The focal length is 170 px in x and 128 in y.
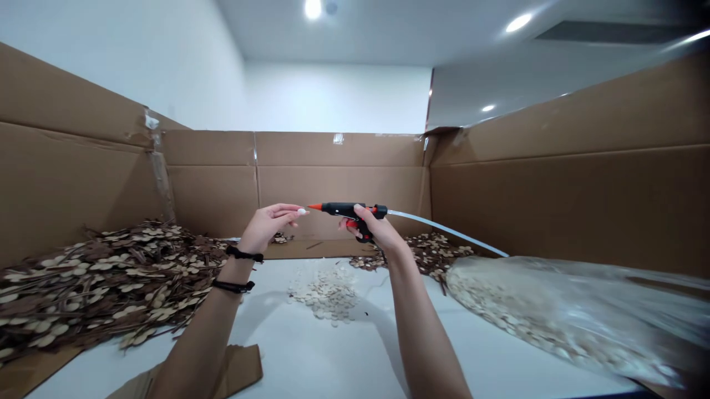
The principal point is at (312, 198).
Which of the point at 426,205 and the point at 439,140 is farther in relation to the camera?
the point at 426,205

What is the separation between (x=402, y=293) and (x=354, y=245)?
1.513 feet

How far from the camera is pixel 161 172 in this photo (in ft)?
2.186

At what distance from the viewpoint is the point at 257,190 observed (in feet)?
2.422

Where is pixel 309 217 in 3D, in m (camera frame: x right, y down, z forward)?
(-0.017, 0.124, 0.851)

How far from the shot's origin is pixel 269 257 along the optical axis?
64.0 centimetres

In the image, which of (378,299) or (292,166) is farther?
(292,166)

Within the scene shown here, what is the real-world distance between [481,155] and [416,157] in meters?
0.229

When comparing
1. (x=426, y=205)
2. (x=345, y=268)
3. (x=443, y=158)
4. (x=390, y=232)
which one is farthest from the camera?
(x=426, y=205)

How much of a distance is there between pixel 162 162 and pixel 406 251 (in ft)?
2.885

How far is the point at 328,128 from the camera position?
175.1cm

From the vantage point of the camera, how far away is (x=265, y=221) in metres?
0.284

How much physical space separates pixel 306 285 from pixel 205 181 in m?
0.672

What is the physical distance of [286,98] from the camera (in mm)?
1645

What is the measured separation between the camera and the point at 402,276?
26.6cm

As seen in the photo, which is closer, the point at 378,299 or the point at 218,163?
the point at 378,299

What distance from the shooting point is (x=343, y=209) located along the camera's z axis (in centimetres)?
27.3

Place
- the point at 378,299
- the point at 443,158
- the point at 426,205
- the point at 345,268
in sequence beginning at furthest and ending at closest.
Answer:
the point at 426,205
the point at 443,158
the point at 345,268
the point at 378,299

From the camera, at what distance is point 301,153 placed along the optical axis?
71.2 centimetres

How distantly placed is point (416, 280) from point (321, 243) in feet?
1.690

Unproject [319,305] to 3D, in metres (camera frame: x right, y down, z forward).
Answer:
(0.016, 0.320, 0.391)

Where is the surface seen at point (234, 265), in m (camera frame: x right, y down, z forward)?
(-0.109, 0.124, 0.242)

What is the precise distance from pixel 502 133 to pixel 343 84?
1.593m
